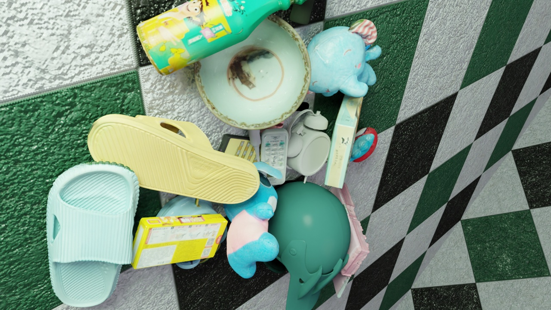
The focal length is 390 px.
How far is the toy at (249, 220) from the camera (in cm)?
71.7
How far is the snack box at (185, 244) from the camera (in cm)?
63.0
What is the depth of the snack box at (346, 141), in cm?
81.6
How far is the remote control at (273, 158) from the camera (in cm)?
75.4
